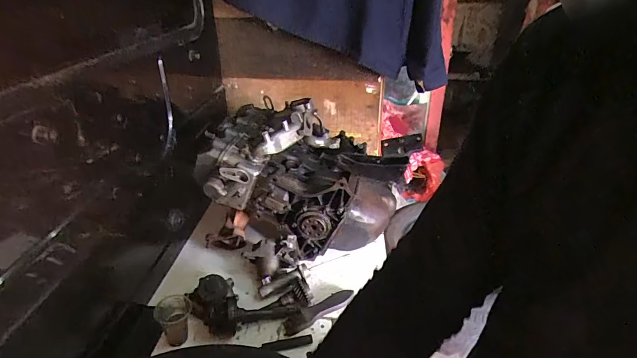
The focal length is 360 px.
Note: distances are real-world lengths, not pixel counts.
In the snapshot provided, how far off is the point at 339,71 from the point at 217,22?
0.390 metres

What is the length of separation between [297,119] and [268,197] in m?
0.200

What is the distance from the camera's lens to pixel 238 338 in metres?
0.766

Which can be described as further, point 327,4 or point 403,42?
point 403,42

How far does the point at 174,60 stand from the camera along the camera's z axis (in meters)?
1.014

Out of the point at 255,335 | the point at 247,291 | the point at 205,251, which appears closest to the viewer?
the point at 255,335

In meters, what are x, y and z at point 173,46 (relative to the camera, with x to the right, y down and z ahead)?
(-0.369, -0.337, 0.920)

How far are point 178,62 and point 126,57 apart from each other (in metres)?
0.237

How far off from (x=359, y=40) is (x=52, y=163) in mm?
919

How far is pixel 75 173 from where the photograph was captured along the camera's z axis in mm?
906

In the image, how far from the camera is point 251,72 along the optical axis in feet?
4.193

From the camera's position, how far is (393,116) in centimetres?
247.6

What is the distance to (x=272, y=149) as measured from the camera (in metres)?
0.860

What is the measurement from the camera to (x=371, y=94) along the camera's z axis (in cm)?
116.2

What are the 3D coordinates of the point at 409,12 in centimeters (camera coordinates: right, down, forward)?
(25.7, -47.0, 101.8)

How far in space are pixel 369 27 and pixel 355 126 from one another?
32.1cm

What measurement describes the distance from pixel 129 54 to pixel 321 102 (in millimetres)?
582

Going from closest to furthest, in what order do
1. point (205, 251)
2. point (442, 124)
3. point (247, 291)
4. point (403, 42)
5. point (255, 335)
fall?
point (255, 335), point (247, 291), point (205, 251), point (403, 42), point (442, 124)

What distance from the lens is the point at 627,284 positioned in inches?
22.85

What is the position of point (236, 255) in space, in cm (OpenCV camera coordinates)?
(-22.0, 20.5, 96.7)

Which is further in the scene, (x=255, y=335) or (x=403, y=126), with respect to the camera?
(x=403, y=126)

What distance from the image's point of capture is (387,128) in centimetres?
234.1
